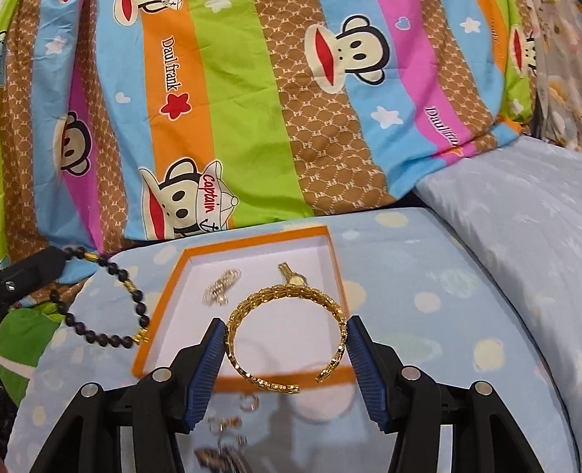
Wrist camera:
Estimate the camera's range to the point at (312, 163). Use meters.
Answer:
~0.476 m
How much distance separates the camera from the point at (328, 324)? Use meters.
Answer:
~0.245 m
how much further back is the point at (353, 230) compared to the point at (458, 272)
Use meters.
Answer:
~0.109 m
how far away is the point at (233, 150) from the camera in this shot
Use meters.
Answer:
~0.477 m
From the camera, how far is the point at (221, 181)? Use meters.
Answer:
~0.483 m
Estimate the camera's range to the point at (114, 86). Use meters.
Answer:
~0.422 m
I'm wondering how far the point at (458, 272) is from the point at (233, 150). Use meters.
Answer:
~0.427 m
